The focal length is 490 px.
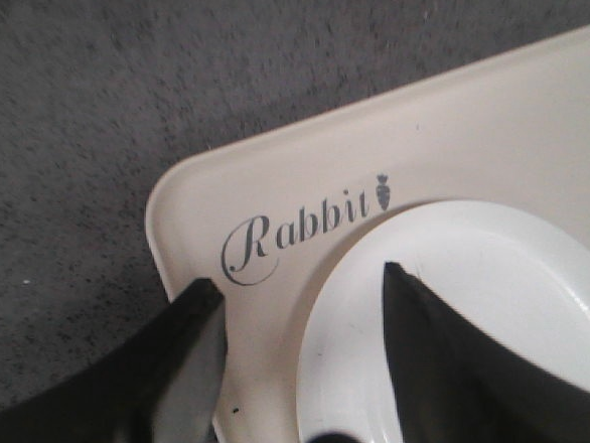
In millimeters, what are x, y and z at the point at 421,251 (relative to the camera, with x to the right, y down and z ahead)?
(63, 15, 248)

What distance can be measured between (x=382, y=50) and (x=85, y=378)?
25.7 cm

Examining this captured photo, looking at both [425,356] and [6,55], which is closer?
[425,356]

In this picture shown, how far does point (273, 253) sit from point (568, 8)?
0.835 ft

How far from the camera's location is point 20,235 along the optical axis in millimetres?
233

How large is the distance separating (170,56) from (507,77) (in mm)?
197

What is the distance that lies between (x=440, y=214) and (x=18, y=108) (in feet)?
0.711

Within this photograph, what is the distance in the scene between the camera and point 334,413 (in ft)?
0.764

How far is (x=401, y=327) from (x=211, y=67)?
7.81 inches

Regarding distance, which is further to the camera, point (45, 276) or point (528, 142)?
point (528, 142)

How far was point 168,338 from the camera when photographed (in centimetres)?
9.1

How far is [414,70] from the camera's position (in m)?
0.285

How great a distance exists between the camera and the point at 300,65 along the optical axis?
0.909ft

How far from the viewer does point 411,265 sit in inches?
9.78

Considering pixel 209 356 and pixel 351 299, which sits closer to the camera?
pixel 209 356

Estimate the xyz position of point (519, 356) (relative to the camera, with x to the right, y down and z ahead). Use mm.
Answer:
(37, 22, 83)

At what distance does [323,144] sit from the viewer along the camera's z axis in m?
0.264

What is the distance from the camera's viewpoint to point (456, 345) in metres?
0.087

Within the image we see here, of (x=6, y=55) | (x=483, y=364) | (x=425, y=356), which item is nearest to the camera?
(x=483, y=364)

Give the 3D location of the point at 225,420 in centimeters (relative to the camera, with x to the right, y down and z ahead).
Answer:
(-3.1, 8.7, 22.5)

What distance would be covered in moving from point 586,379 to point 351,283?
5.05 inches

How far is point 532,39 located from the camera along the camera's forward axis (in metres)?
0.303

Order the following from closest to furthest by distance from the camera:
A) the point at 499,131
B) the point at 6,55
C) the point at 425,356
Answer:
the point at 425,356 → the point at 6,55 → the point at 499,131
